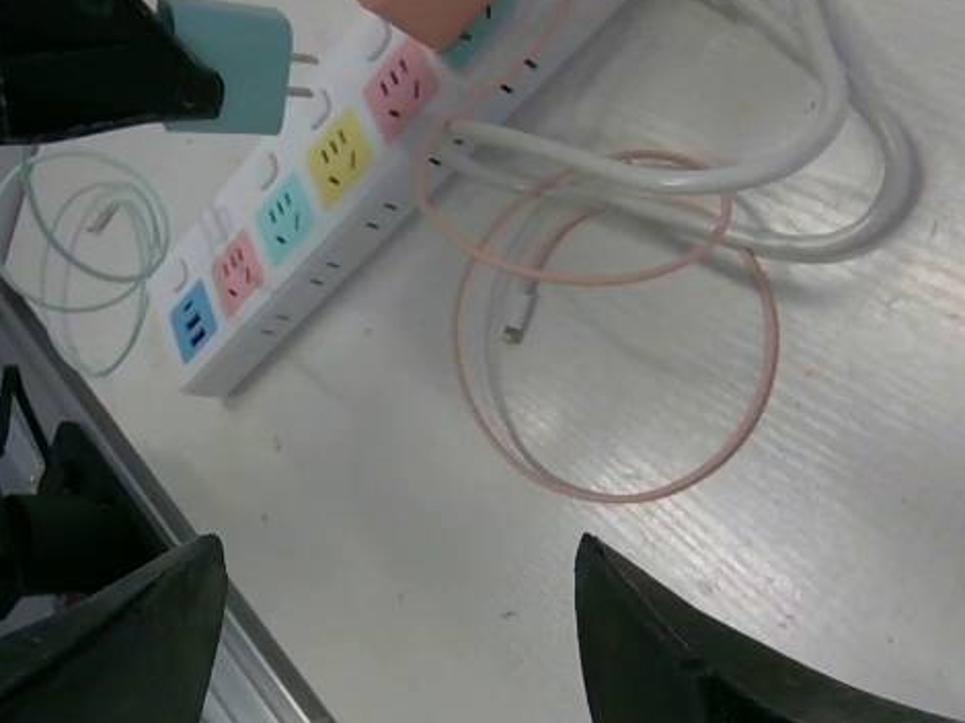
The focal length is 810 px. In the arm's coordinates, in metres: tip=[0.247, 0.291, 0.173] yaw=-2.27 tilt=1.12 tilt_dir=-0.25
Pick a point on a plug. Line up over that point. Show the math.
Plug: at (434, 5)
Spot straight below the gripper: (737, 541)
Gap right in the picture ≈ -0.084 m
Gap up in the picture ≈ 0.196 m
Picture right, in the arm's axes = (cos(yaw), sin(yaw)) = (cos(-2.27), sin(-2.27)) = (-0.644, -0.765)
Picture up, in the arm's axes = (-sin(yaw), cos(yaw)) = (0.765, -0.644)
Move = gap right × picture right + gap up × picture up = -0.084 × (-0.644, -0.765) + 0.196 × (0.765, -0.644) = (0.204, -0.062) m
Goal = tip + move = (0.247, 0.291) + (0.204, -0.062) = (0.451, 0.229) m
Distance to move = √(0.204² + (-0.062)²) = 0.213 m
Already lined up (within 0.02 m)? 0.213 ≥ 0.02, so no
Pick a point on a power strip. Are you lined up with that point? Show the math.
Power strip: at (319, 194)
Spot straight below the gripper: (737, 541)
Gap right in the picture ≈ -0.171 m
Gap up in the picture ≈ 0.154 m
Picture right, in the arm's axes = (cos(yaw), sin(yaw)) = (cos(-2.27), sin(-2.27)) = (-0.644, -0.765)
Picture up, in the arm's axes = (-sin(yaw), cos(yaw)) = (0.765, -0.644)
Move = gap right × picture right + gap up × picture up = -0.171 × (-0.644, -0.765) + 0.154 × (0.765, -0.644) = (0.228, 0.032) m
Goal = tip + move = (0.247, 0.291) + (0.228, 0.032) = (0.475, 0.323) m
Distance to move = √(0.228² + 0.032²) = 0.230 m
Lined up (within 0.02 m)? 0.230 ≥ 0.02, so no
